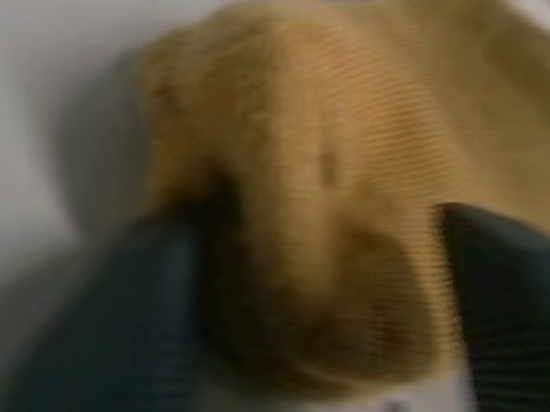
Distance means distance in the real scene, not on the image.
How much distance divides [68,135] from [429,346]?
0.06m

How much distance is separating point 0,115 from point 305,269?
51mm

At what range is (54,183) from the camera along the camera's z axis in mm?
101

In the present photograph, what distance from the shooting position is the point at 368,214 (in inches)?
4.46

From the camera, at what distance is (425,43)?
197 mm

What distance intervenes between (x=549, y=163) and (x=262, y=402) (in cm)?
11.9

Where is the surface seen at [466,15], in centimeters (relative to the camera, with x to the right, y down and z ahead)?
(5.6, -5.5, 20.4)

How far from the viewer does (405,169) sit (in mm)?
127

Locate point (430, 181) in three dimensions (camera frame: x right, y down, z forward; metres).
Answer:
(0.028, -0.004, 0.130)

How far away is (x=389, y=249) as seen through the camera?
105 millimetres

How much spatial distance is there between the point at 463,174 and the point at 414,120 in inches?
0.66

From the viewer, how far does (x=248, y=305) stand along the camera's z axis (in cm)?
10.0

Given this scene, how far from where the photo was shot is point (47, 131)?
10.6 cm

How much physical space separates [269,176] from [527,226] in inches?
1.35

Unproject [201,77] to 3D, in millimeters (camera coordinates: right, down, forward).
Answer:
(-11, -19, 105)

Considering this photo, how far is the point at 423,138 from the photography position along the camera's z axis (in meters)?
0.14

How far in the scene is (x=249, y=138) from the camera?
9.8 centimetres
